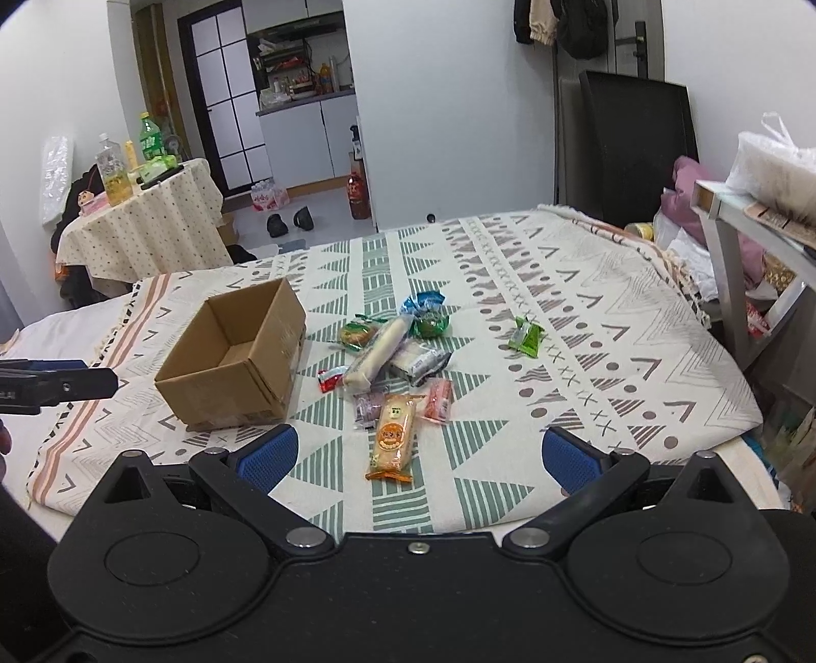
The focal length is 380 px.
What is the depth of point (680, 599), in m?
0.034
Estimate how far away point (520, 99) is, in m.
1.498
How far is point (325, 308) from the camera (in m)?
0.666
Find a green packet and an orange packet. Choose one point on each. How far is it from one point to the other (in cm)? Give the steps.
Green packet: at (528, 337), depth: about 49.8 cm
Orange packet: at (393, 439), depth: about 38.6 cm
Gap in the image plane: about 20.3 cm
Depth gap = 49.8 - 38.6 = 11.2 cm
Total distance = sqrt(gap in the image plane^2 + depth gap^2) = sqrt(20.3^2 + 11.2^2) = 23.2 cm
